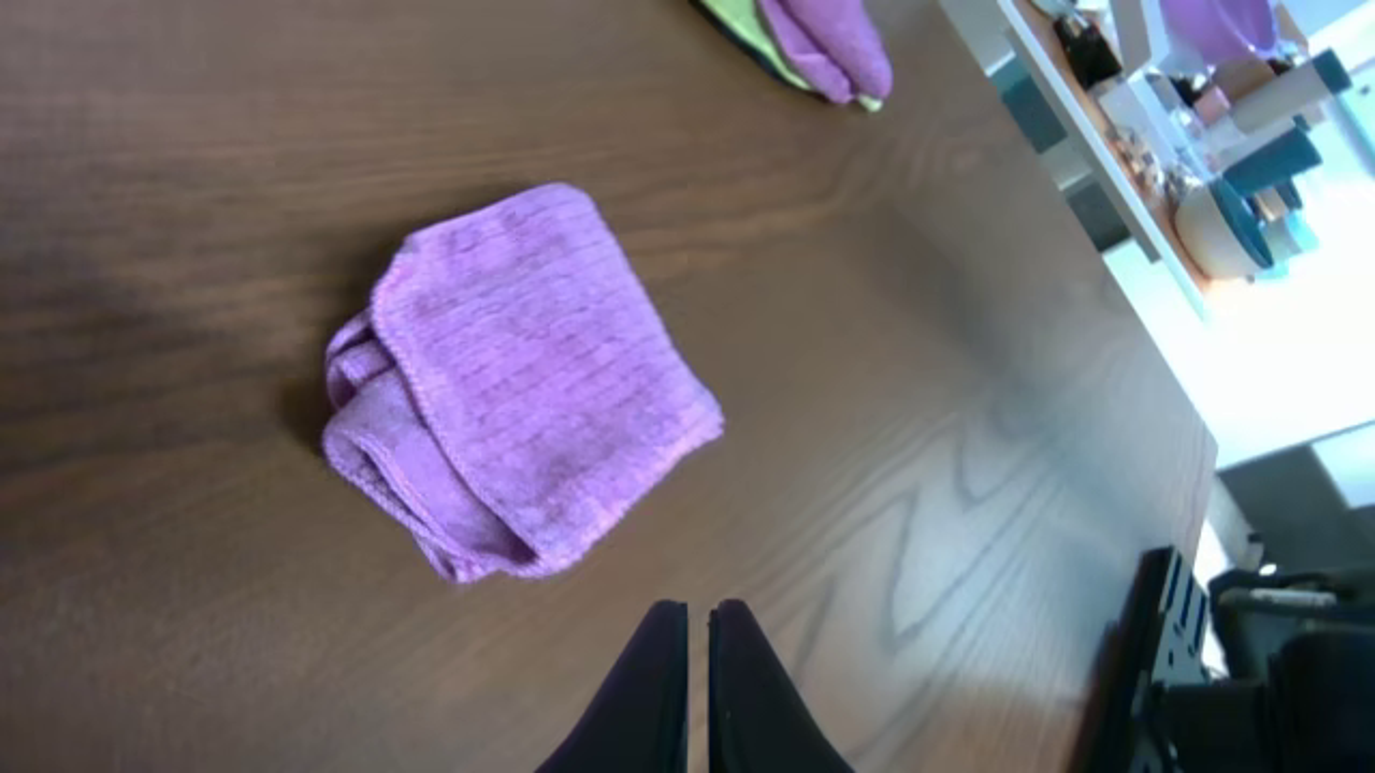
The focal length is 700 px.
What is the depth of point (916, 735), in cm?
35.6
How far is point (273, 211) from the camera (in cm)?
26.0
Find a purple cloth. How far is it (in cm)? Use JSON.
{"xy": [518, 396], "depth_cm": 24.2}
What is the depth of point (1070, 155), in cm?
119.6
